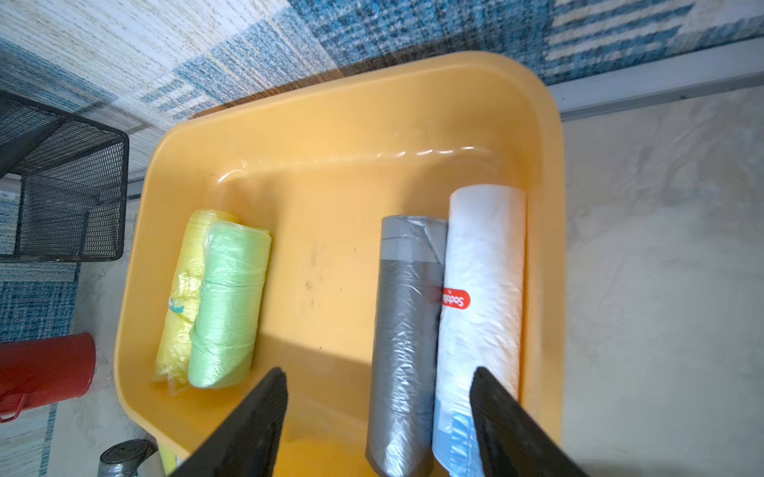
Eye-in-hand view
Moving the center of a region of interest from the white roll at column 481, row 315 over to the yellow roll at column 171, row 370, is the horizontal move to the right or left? left
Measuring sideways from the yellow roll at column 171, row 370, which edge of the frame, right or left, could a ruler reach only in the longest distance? right
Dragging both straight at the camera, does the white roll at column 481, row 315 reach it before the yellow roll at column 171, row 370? yes
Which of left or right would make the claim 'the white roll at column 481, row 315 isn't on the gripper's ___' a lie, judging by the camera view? right
